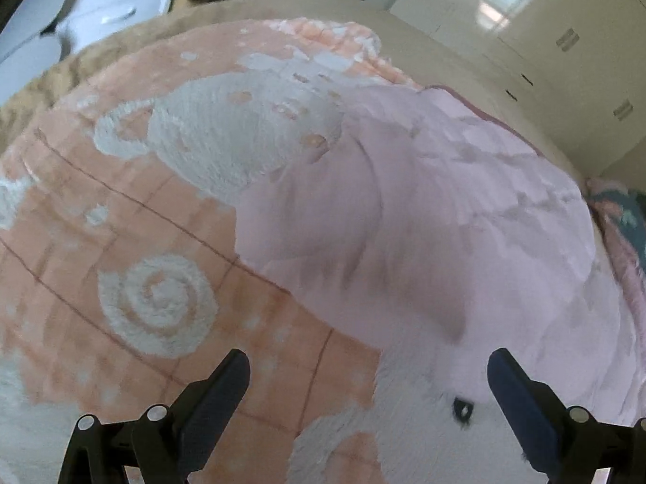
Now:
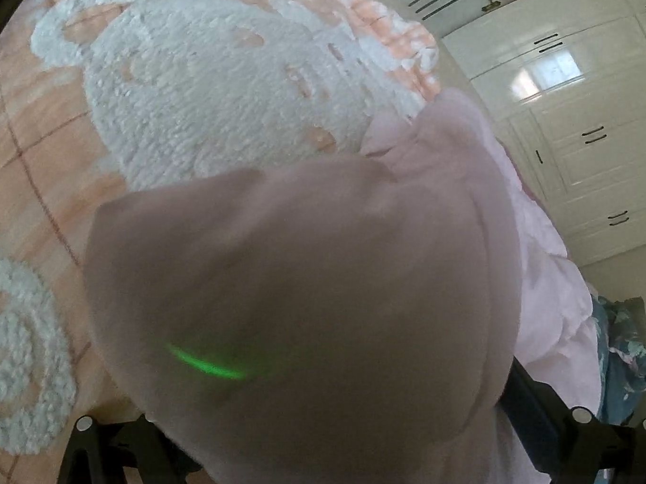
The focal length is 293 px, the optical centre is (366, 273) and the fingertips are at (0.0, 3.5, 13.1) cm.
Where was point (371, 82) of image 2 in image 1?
[336, 86]
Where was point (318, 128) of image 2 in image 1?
[311, 135]
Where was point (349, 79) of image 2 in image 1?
[318, 93]
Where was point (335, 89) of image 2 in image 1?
[311, 105]
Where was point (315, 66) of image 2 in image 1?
[291, 95]
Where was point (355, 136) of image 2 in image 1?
[337, 130]
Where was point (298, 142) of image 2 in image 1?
[302, 148]
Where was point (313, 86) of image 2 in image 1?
[296, 109]
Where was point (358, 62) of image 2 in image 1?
[320, 76]
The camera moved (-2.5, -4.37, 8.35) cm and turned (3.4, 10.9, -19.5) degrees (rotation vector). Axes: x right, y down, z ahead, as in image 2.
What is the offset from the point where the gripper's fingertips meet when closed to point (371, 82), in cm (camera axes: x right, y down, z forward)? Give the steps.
Same point in image 1: (336, 86)
Lens distortion: too large to triangulate
Estimated depth ~ 23.3 cm
Right of the camera ~ 0.5 cm
Down from the camera ~ -18.0 cm
Offset = (right, down, depth) - fingertips = (0.5, -18.0, 23.3) - (0.0, 3.5, 13.1) = (0.5, -21.5, 10.2) cm
Between the fingers? no
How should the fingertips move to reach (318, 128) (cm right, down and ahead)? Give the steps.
Same point in image 1: (311, 135)
Lens distortion: too large to triangulate
Estimated depth ~ 16.2 cm
Right of the camera ~ -2.9 cm
Down from the camera ~ -8.9 cm
Offset = (right, down, depth) - fingertips = (-2.9, -8.9, 16.2) - (0.0, 3.5, 13.1) = (-2.9, -12.4, 3.1) cm
Between the fingers? no
